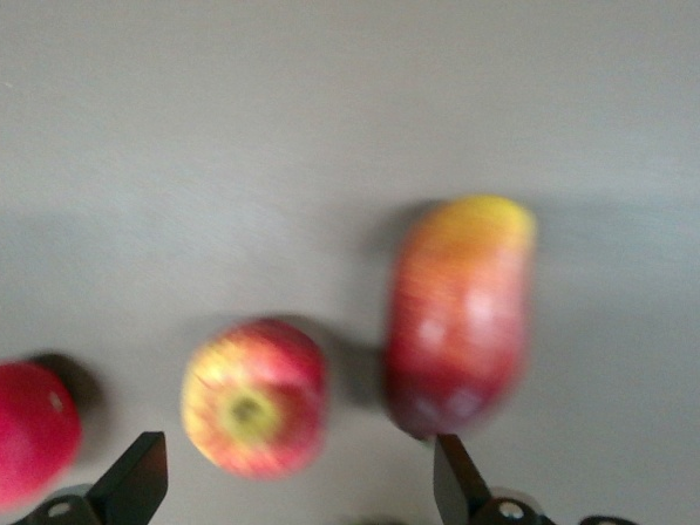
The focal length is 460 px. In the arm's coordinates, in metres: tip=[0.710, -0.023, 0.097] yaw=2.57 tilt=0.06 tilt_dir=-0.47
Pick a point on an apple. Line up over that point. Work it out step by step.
Apple: at (252, 391)
Spot straight below the gripper: (311, 416)
Gap right in the image: about -0.025 m
Gap up in the image: about 0.013 m
Image right, in the arm's axes = (cos(yaw), sin(yaw)) = (cos(2.57), sin(2.57)) = (-0.841, 0.541)
Image up, in the arm's axes = (-sin(yaw), cos(yaw)) = (-0.541, -0.841)
Move = gap right * image right + gap up * image up = -0.025 * (-0.841, 0.541) + 0.013 * (-0.541, -0.841) = (0.014, -0.024) m
Target = tip + move = (0.710, -0.023) + (0.014, -0.024) = (0.724, -0.047) m
Length of the move = sqrt(0.014^2 + (-0.024)^2) = 0.028 m
Lined up before the move (within 0.02 m)? 0.028 >= 0.02, so no
